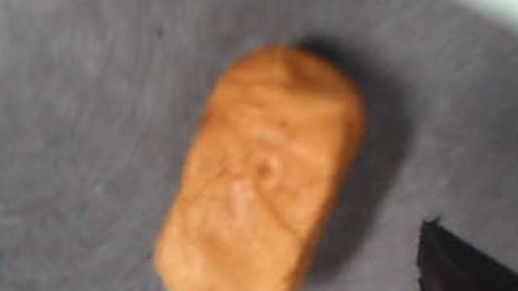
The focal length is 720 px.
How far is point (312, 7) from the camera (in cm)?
26.7
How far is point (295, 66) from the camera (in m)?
0.231
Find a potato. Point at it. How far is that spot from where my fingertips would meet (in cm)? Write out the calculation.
Where the fingertips would meet: at (211, 250), depth ≈ 12.3 cm
Potato: at (274, 150), depth ≈ 21.8 cm
Ahead = object depth - fingertip depth = 21.8 - 12.3 = 9.5 cm
Right of the fingertips ≈ 2.0 cm
Down from the fingertips ≈ -0.7 cm
Total distance = √(ahead² + right² + down²) = √(9.5² + 2.0² + (-0.7)²) = 9.7 cm
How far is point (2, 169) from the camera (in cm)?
30.2
